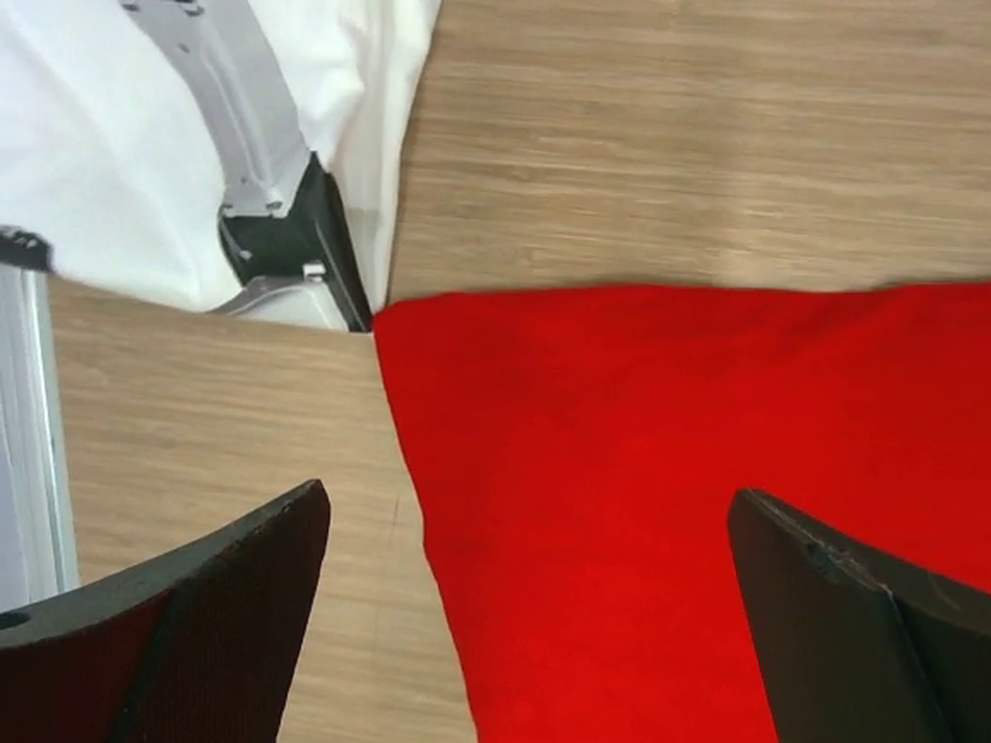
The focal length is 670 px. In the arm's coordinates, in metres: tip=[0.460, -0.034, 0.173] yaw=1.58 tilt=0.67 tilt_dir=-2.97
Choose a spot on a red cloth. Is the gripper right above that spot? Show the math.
Red cloth: pixel (584, 428)
Going straight down, the gripper lands at: (583, 378)
Gap right in the picture ≈ 0.001 m
Gap up in the picture ≈ -0.024 m
Picture right, in the arm's axes = (cos(yaw), sin(yaw)) = (cos(1.58), sin(1.58)) = (-0.009, 1.000)
Picture up, in the arm's axes = (-sin(yaw), cos(yaw)) = (-1.000, -0.009)
Move = gap right × picture right + gap up × picture up = 0.001 × (-0.009, 1.000) + (-0.024) × (-1.000, -0.009) = (0.024, 0.001) m
Goal = tip + move = (0.460, -0.034) + (0.024, 0.001) = (0.484, -0.033) m
Distance to move = √(0.024² + 0.001²) = 0.024 m
Lined up (within 0.02 m)? 0.024 ≥ 0.02, so no
